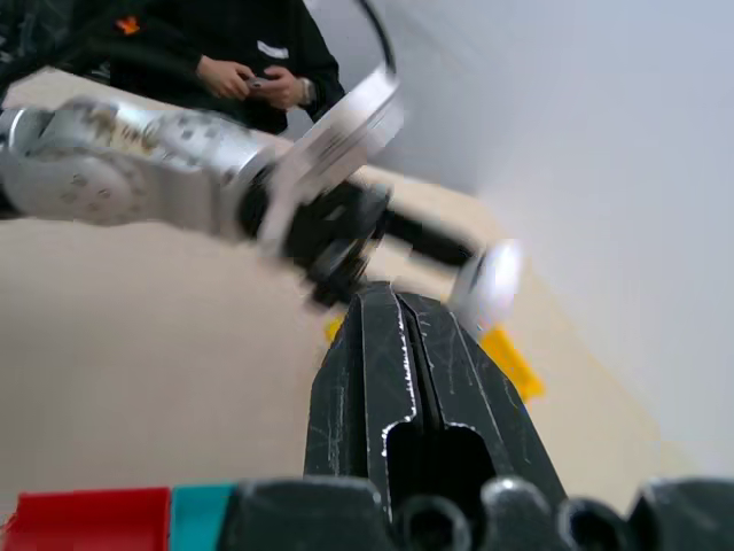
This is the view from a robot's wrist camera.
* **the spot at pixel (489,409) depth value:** 61 mm
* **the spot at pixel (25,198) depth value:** 243 mm
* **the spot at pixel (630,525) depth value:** 47 mm
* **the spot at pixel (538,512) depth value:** 47 mm
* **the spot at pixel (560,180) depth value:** 775 mm
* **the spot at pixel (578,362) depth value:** 600 mm
